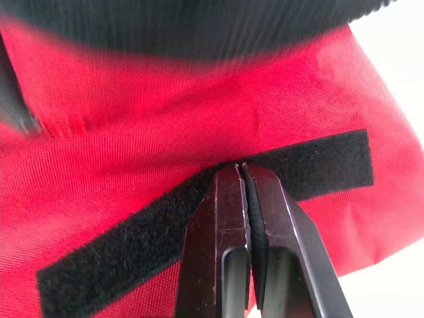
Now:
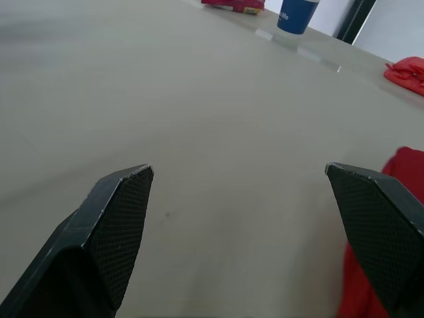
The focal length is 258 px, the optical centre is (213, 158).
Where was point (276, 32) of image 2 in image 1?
out of view
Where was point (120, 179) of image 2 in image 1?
on the gripper
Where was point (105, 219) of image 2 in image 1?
on the gripper
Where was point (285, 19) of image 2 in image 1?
out of view
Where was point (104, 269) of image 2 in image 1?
on the gripper
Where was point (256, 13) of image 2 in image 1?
out of view
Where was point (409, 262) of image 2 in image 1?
on the gripper
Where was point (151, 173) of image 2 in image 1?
on the gripper
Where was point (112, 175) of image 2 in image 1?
on the gripper
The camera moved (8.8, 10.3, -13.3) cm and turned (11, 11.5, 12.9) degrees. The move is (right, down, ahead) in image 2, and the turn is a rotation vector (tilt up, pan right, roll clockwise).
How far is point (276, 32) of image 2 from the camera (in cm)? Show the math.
Same point in image 1: out of view, so can't triangulate
Estimated depth ≈ 53.6 cm
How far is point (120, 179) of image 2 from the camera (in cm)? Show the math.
Same point in image 1: it moves with the camera, so can't triangulate
Estimated depth ≈ 7.5 cm
